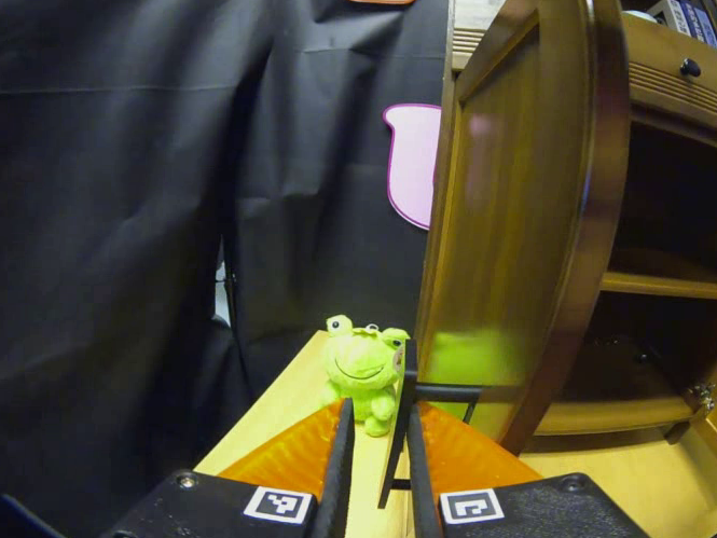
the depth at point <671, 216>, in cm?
I'd say 48.8 cm.

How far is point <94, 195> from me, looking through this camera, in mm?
Approximately 339 mm.

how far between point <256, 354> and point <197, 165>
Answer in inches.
I'd say 19.7 in.

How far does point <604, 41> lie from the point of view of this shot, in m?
Somewhere near 0.065 m.

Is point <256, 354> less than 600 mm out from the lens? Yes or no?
no

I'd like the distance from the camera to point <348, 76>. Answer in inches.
It's about 24.3 in away.

